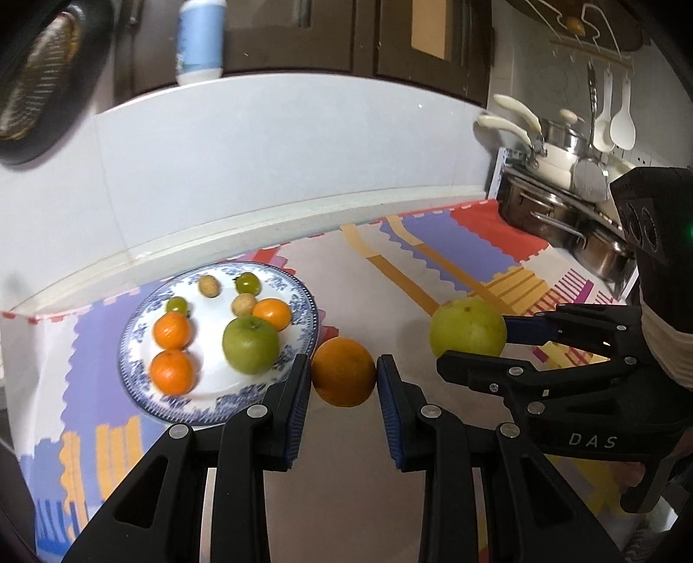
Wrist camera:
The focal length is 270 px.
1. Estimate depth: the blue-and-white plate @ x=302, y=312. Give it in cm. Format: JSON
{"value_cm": 25.8}
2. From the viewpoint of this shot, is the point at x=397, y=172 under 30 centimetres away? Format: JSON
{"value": false}
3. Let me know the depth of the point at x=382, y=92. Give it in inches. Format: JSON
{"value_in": 11.9}
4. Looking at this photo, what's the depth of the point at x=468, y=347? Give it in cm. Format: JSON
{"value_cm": 13.3}
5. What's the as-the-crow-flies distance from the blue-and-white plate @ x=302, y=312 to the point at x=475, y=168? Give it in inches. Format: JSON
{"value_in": 19.9}
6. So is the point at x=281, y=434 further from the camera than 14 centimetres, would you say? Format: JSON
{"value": false}
